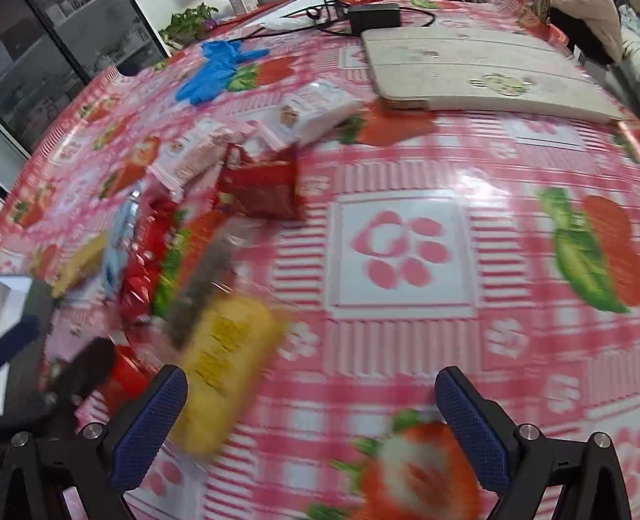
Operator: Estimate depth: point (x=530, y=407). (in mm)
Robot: 95
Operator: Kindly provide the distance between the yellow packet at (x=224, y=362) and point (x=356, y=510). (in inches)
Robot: 3.4
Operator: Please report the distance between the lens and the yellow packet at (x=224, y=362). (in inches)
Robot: 4.8
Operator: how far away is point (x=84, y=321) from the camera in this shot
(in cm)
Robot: 17.6
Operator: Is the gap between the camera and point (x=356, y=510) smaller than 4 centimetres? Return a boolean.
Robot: false
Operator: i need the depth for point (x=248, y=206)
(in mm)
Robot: 174
